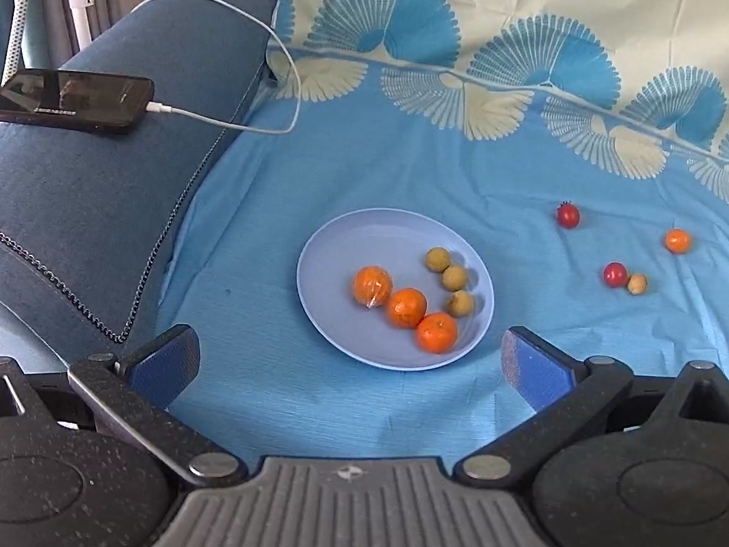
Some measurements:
Q: For a product photo, which of the orange fruit @ <437, 331> or the pale blue plate @ <392, 238> would need the bigger light tent?
A: The pale blue plate.
Q: If a short strip of tape had to go all the way around its width, which is it less likely to reach around, the orange fruit @ <437, 331> or the pale blue plate @ <392, 238>?
A: The pale blue plate.
